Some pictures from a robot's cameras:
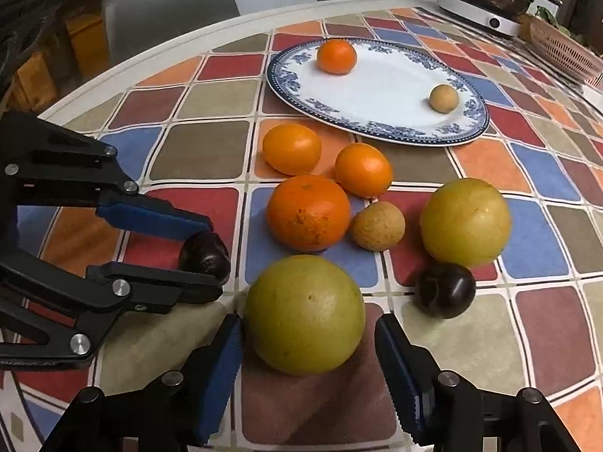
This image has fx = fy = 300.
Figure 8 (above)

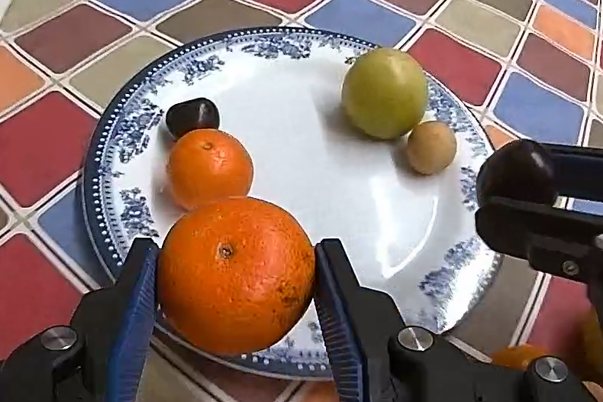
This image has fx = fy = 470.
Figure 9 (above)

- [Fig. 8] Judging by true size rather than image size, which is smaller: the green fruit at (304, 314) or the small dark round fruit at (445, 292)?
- The small dark round fruit
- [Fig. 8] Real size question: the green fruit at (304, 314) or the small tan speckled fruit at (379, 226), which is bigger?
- The green fruit
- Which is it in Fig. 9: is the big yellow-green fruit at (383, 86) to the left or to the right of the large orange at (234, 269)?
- Right
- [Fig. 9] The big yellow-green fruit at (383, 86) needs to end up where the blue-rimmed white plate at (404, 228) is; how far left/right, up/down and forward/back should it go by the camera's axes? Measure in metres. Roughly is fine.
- Right by 0.01 metres, down by 0.07 metres and back by 0.02 metres
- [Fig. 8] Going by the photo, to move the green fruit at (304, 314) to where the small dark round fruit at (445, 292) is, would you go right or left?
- Right
